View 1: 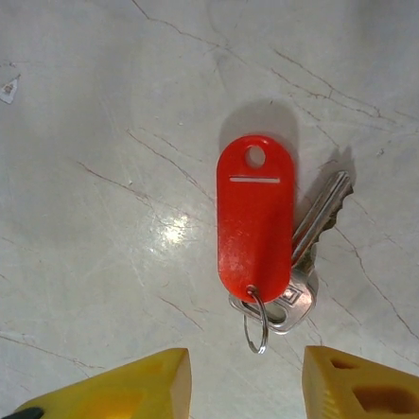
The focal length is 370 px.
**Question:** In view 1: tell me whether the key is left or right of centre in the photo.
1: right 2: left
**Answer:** 1: right

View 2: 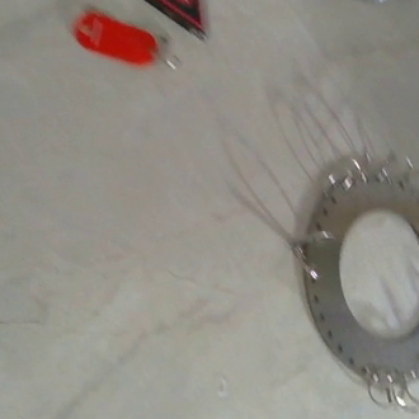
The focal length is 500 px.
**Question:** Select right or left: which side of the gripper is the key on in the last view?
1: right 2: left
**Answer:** 2: left

